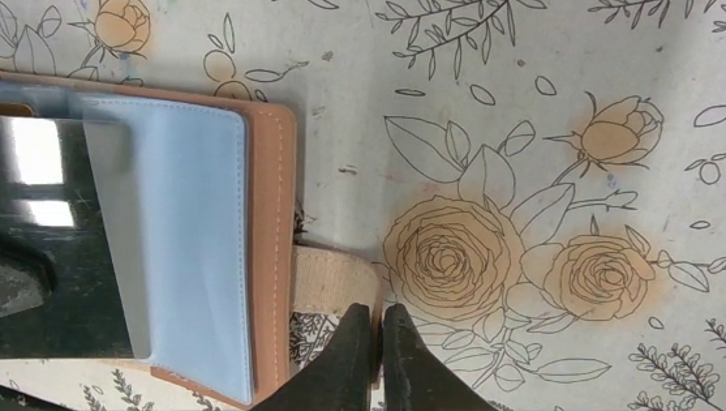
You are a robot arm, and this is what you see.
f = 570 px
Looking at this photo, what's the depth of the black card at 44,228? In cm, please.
Roughly 17.9 cm.

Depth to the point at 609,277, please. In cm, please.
Roughly 15.1 cm.

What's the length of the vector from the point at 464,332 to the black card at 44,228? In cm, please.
Straight line: 13.4 cm.

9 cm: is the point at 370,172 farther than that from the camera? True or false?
true

